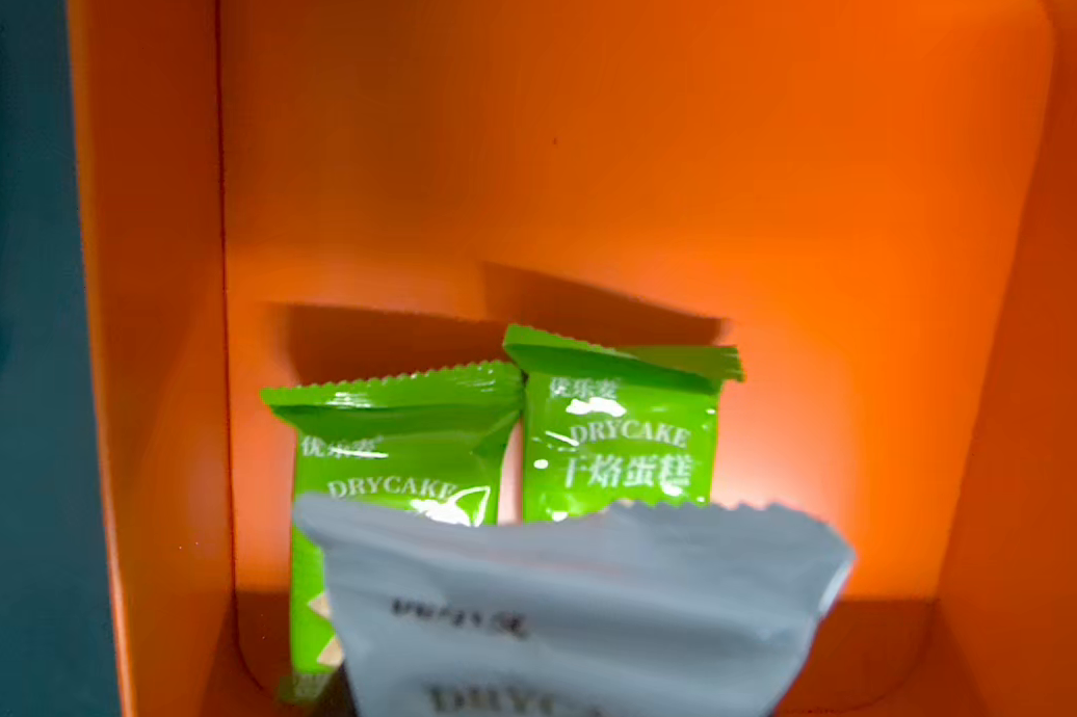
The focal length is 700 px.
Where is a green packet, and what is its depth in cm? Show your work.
Location: (620, 407)
Edge pixels: (525, 424), (718, 403)
Apparent span = sqrt((718 - 525)^2 + (424 - 403)^2) = 194 px
Actual span ≈ 4.3 cm
Depth = focal length * actual span / apparent span = 700 * 4.3 / 194 = 15.5 cm
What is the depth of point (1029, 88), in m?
0.155
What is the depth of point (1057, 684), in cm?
15.0
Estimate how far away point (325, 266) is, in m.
0.152
